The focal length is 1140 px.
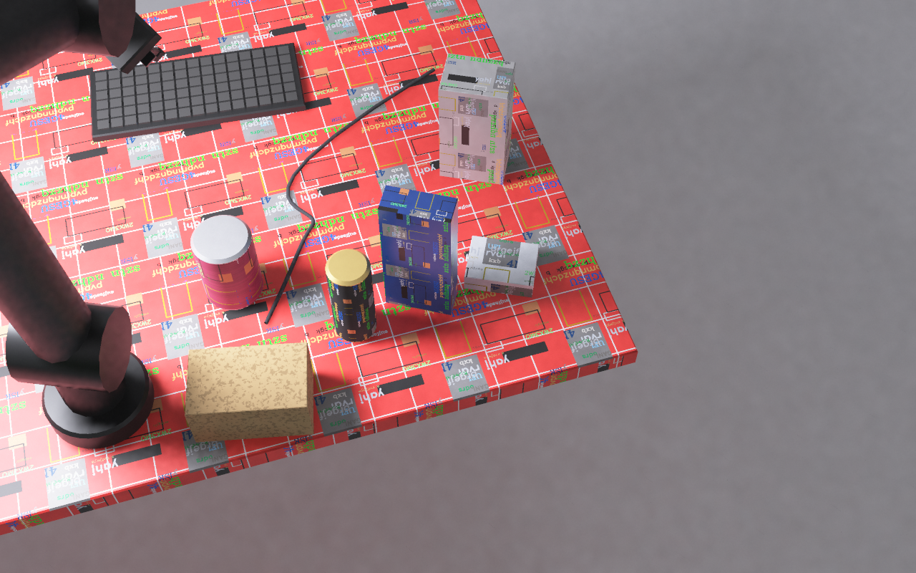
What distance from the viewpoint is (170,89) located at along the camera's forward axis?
1647 mm

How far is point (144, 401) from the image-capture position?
4.418 feet

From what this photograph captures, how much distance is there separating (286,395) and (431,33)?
2.240ft

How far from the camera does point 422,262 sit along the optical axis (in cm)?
136.9

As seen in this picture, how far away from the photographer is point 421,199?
4.294ft

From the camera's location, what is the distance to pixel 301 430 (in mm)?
1347

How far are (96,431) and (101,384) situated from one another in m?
0.113

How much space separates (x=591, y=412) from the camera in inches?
95.68

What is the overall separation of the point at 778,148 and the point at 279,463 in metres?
1.447

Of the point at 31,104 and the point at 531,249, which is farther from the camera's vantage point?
the point at 31,104

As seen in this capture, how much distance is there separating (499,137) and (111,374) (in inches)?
22.58

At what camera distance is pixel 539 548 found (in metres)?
2.261

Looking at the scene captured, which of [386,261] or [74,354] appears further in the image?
[386,261]

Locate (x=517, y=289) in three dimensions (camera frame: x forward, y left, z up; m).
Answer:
(1.457, -0.075, -0.004)

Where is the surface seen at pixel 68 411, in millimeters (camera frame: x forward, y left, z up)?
(1335, 455, -146)

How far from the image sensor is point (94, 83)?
165.6cm

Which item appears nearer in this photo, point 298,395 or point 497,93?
point 298,395
